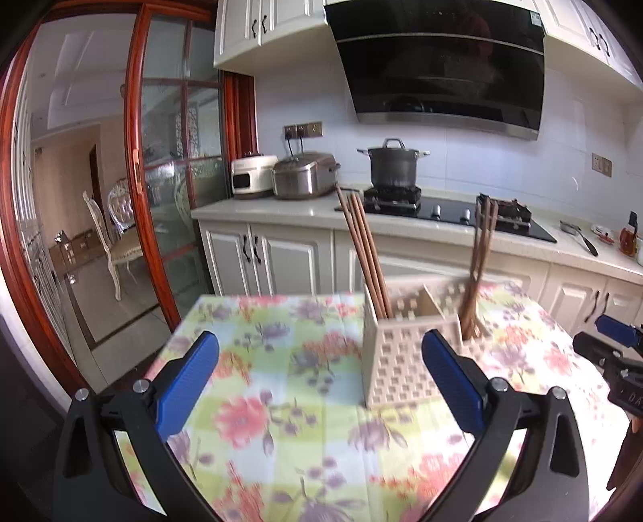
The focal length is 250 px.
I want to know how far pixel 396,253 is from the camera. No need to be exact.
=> 75 cm
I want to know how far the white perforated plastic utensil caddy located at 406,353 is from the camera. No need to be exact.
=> 22 cm
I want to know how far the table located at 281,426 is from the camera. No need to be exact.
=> 25 cm
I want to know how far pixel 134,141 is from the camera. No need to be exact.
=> 82 cm
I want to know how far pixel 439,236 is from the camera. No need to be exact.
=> 65 cm
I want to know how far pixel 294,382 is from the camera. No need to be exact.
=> 32 cm
